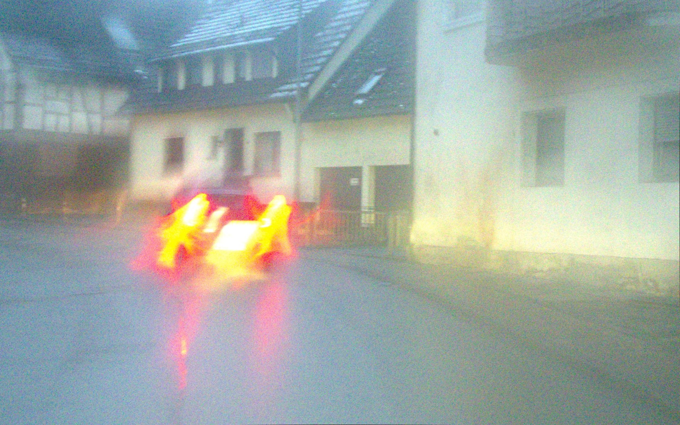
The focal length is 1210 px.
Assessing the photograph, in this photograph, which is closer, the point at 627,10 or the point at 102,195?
the point at 627,10

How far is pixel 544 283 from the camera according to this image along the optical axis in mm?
18776

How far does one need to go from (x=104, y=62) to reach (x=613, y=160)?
30.4 meters

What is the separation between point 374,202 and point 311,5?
8.68 metres

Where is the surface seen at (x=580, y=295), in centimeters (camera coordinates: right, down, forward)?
(337, 121, 1682)

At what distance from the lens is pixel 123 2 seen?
48614mm

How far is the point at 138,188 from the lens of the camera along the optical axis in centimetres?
4419

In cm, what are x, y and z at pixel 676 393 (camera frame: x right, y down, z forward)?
(250, 136, 896)

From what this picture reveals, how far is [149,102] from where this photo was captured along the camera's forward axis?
141 ft

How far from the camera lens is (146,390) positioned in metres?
8.92

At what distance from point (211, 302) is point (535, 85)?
6.31 meters

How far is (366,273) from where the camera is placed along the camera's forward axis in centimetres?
2097

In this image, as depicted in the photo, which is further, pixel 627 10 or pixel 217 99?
pixel 217 99

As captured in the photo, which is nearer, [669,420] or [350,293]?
[669,420]

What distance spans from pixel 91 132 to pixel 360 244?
18.3 metres

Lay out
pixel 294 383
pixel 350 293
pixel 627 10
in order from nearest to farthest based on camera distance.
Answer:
pixel 294 383 → pixel 627 10 → pixel 350 293

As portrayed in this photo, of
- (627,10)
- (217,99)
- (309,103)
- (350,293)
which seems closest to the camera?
(627,10)

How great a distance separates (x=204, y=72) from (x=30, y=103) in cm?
676

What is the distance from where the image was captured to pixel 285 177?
36.2m

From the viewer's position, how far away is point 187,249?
19.6 m

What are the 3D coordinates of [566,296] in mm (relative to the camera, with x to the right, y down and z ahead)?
(3173, 1216, 16866)

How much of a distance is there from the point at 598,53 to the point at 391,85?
51.7ft

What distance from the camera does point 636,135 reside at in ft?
55.8
